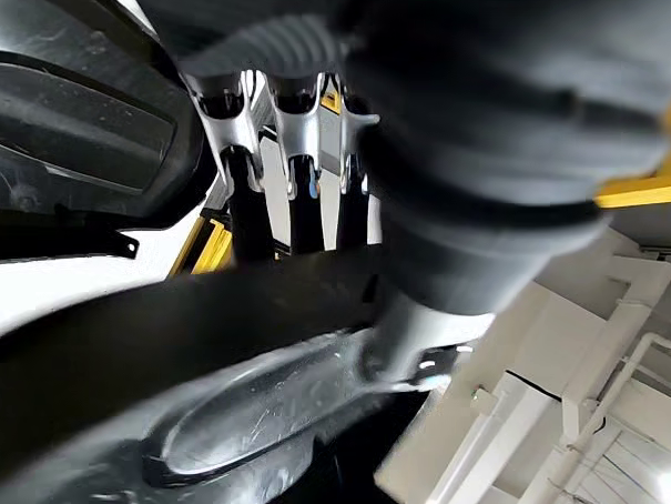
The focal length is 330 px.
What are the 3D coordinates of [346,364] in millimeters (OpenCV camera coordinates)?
(3, 29, 85)

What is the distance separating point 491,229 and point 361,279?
0.04 meters

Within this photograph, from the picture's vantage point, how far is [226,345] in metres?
0.07

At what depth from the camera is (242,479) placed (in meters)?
0.09

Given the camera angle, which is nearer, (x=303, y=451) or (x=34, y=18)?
(x=303, y=451)

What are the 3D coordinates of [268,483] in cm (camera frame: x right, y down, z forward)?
(-1.9, 6.5, 9.2)

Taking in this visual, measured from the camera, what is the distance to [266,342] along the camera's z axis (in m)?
0.07

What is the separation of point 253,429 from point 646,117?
0.10m

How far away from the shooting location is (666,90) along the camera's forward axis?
0.05 metres

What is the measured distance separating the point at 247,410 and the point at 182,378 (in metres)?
0.02

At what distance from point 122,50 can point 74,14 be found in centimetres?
3.3

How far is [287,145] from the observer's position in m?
0.15

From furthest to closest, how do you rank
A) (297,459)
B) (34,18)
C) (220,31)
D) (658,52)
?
(34,18) → (297,459) → (220,31) → (658,52)

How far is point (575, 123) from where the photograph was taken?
0.05 meters

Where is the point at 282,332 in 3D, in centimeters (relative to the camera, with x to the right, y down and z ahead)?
(-1.2, 1.8, 7.6)

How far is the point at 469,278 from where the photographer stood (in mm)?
60

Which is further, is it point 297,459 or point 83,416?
point 297,459

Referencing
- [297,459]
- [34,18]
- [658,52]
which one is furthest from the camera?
[34,18]

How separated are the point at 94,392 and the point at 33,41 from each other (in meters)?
0.17

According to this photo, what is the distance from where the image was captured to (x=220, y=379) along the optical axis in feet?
0.26

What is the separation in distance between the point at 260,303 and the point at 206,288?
1.4 centimetres

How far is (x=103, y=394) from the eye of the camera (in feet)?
0.27

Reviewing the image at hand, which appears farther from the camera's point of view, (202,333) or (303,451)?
(303,451)
